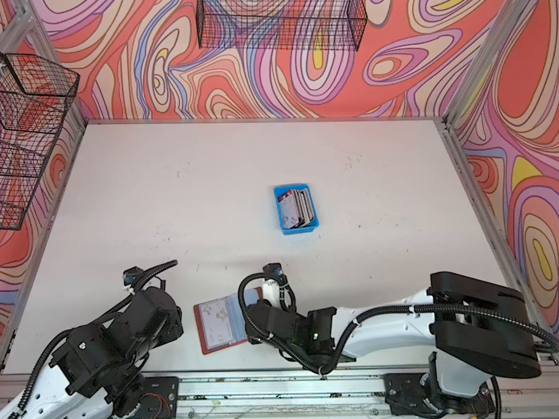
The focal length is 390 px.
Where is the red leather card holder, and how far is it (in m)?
(221, 324), 0.827 m
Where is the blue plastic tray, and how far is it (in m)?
(297, 208), 0.984 m
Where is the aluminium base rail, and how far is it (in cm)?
(272, 415), 73.6 cm
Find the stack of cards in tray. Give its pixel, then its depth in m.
(297, 211), 0.976 m
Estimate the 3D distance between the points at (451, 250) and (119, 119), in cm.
104.2
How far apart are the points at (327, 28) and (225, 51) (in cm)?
29.0
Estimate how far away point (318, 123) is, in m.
1.273
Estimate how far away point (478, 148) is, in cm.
114.8
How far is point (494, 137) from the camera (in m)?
1.075
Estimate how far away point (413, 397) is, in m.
0.743
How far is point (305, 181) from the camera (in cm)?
108.6
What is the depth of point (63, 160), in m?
1.175
